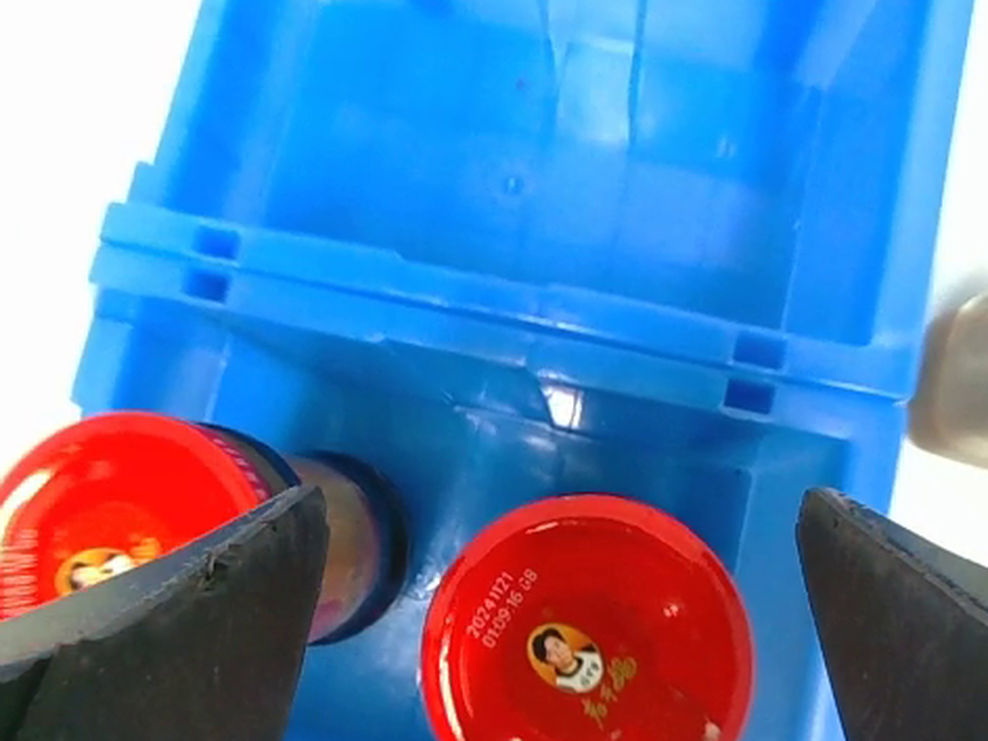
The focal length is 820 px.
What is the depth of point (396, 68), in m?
0.319
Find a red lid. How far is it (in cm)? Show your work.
Position in the image: (587, 643)
Edge pixels: (423, 665), (750, 665)
Apparent size = 750 - 423 = 327 px
Actual size ~ 6.3 cm
Distance from the camera = focal length * actual size / apparent size = 820 * 6.3 / 327 = 15.8 cm
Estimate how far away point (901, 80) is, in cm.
21.1
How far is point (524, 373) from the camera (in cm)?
20.1
